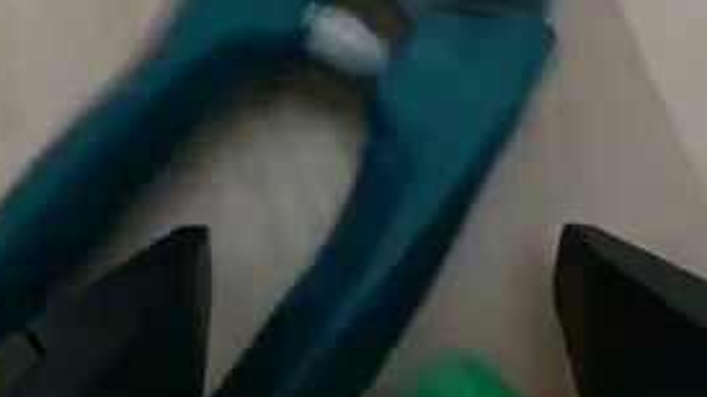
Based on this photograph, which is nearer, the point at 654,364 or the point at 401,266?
the point at 654,364

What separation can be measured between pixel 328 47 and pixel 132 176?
32 millimetres

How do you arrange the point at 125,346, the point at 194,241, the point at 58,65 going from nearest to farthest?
1. the point at 125,346
2. the point at 194,241
3. the point at 58,65

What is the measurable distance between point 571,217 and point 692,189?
0.061 feet

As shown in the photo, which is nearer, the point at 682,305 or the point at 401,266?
the point at 682,305

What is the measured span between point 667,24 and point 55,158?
0.303 feet

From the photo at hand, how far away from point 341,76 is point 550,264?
1.55 inches

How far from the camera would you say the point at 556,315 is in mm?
117

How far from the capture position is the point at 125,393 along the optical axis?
0.073m

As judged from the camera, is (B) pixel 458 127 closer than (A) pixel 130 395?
No

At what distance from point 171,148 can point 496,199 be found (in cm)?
4.6

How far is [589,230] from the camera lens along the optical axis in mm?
105

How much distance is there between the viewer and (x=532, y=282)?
11.9cm

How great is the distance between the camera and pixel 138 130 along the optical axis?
108 mm

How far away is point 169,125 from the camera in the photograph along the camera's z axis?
110 millimetres

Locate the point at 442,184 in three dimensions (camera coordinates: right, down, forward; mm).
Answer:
(11, -2, 108)

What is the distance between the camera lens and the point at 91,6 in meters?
0.122

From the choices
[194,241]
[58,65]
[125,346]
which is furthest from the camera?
[58,65]

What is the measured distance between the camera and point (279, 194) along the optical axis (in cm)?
11.9

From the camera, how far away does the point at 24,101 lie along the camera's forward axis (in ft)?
0.389

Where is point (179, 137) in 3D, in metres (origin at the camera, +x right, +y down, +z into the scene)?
(-0.024, -0.008, 0.112)

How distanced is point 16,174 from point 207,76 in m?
0.032

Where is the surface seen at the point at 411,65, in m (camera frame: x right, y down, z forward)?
(0.008, -0.018, 0.111)
